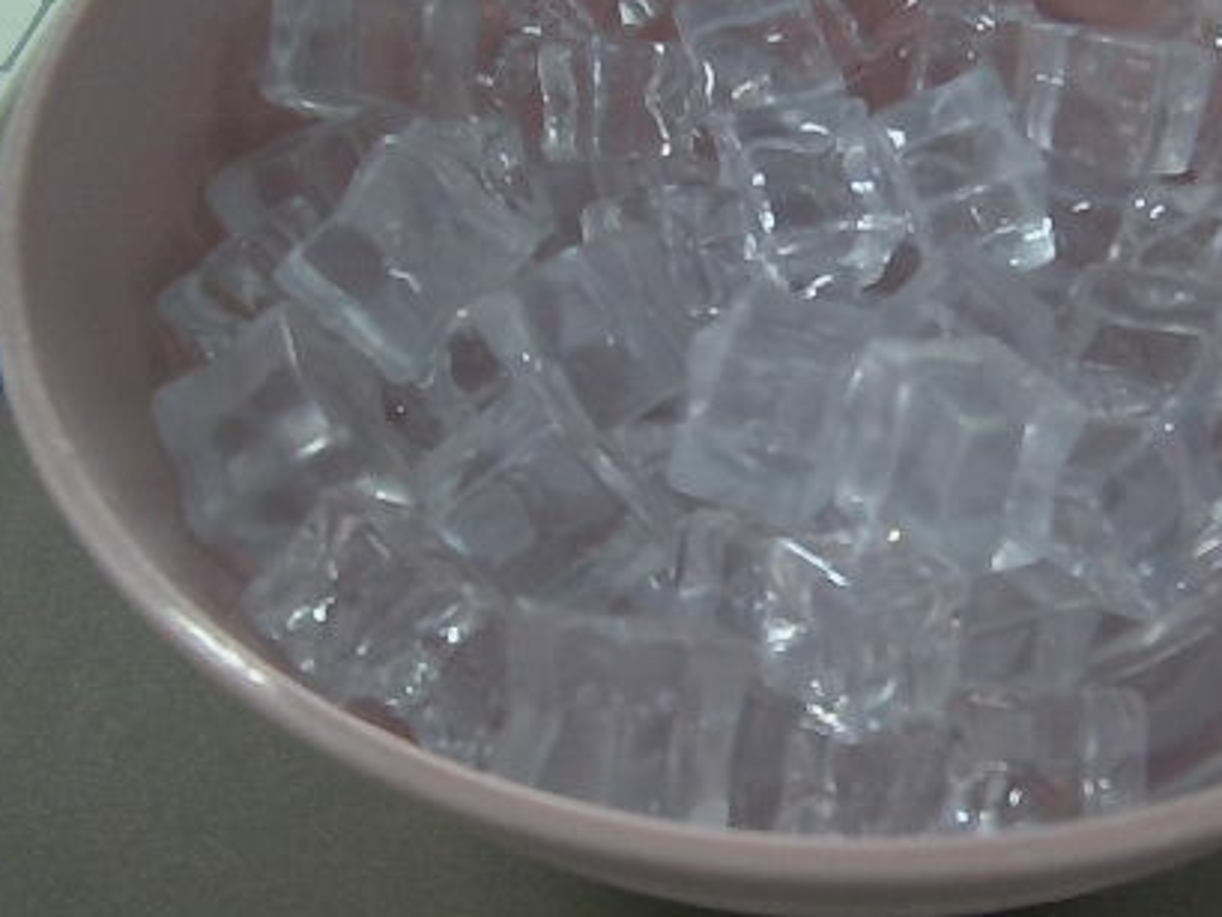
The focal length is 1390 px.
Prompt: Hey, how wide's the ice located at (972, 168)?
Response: 0.9 inches

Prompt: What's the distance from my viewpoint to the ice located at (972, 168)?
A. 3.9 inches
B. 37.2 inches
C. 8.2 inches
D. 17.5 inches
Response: C

